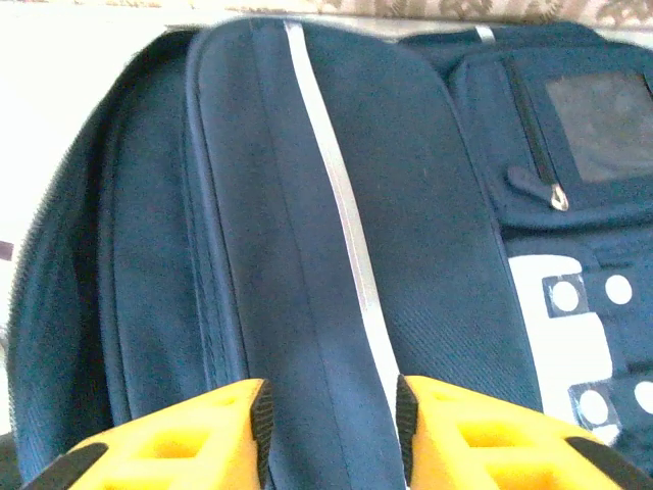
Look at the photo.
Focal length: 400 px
Is pixel [574, 15] nearer to the camera than pixel [246, 473], or the other way round?
pixel [246, 473]
Is pixel [141, 409] nearer to the camera than pixel [411, 447], or the other way round?
pixel [411, 447]
Is pixel [465, 380] nearer to the camera than pixel [239, 466], or the other way round?
pixel [239, 466]
